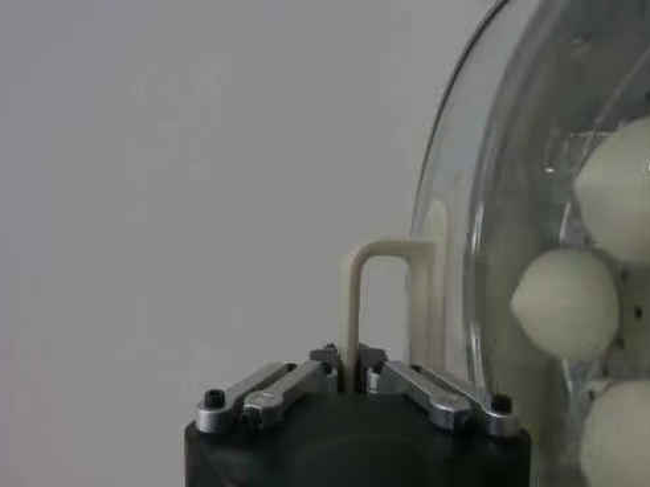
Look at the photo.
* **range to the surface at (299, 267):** 20.1 in
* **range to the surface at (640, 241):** 8.1 in
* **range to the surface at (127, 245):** 19.9 in
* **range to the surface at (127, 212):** 19.8 in
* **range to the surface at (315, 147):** 19.7 in
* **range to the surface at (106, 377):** 20.1 in
